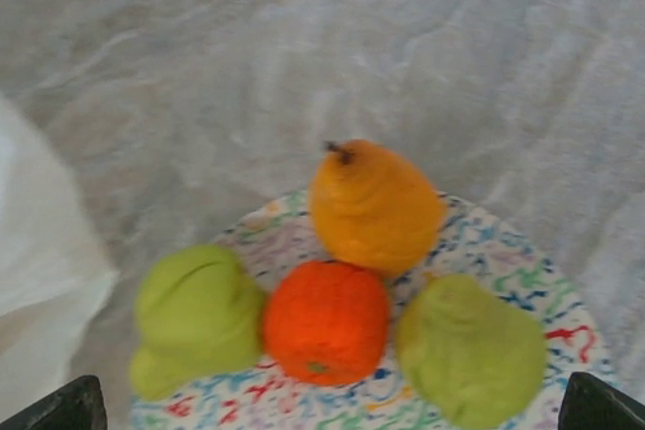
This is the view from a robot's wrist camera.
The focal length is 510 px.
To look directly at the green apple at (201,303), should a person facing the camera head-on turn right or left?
Right.
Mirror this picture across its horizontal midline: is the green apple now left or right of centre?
Left.
